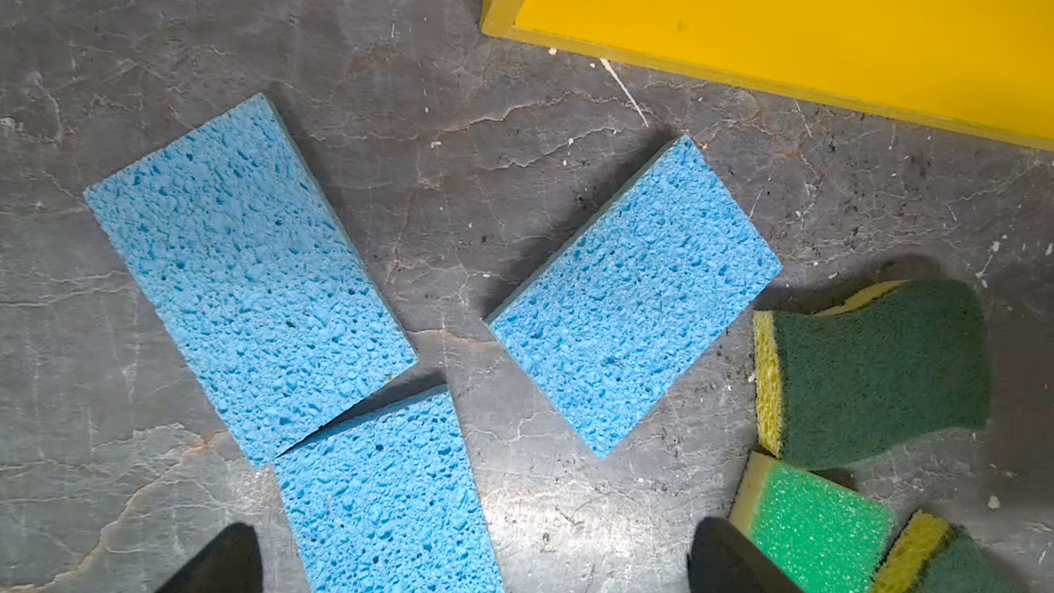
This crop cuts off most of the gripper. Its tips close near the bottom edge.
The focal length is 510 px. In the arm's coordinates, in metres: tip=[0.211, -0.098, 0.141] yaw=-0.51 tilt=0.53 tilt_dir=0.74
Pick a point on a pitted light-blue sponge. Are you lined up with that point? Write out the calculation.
Pitted light-blue sponge: pixel (215, 217)
Spot straight below the gripper: (426, 410)
Offset right in the image ≈ -0.081 m
Offset up in the image ≈ 0.074 m
Image right, in the arm's axes = (cos(yaw), sin(yaw)) = (cos(-0.51), sin(-0.51)) = (0.873, -0.488)
Image up, in the arm's axes = (-sin(yaw), cos(yaw)) = (0.488, 0.873)
Move = offset right × image right + offset up × image up = -0.081 × (0.873, -0.488) + 0.074 × (0.488, 0.873) = (-0.035, 0.104) m
New position = tip + move = (0.211, -0.098) + (-0.035, 0.104) = (0.176, 0.006) m
Length of the move = √((-0.035)² + 0.104²) = 0.110 m
Lined up (within 0.02 m)? 0.110 ≥ 0.02, so no
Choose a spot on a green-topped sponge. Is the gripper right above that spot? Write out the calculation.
Green-topped sponge: pixel (872, 371)
Spot straight below the gripper: (426, 410)
Offset right in the image ≈ 0.205 m
Offset up in the image ≈ 0.009 m
Image right, in the arm's axes = (cos(yaw), sin(yaw)) = (cos(-0.51), sin(-0.51)) = (0.873, -0.488)
Image up, in the arm's axes = (-sin(yaw), cos(yaw)) = (0.488, 0.873)
Move = offset right × image right + offset up × image up = 0.205 × (0.873, -0.488) + 0.009 × (0.488, 0.873) = (0.183, -0.092) m
New position = tip + move = (0.211, -0.098) + (0.183, -0.092) = (0.394, -0.190) m
Length of the move = √(0.183² + (-0.092)²) = 0.205 m
Lined up (within 0.02 m)? 0.205 ≥ 0.02, so no
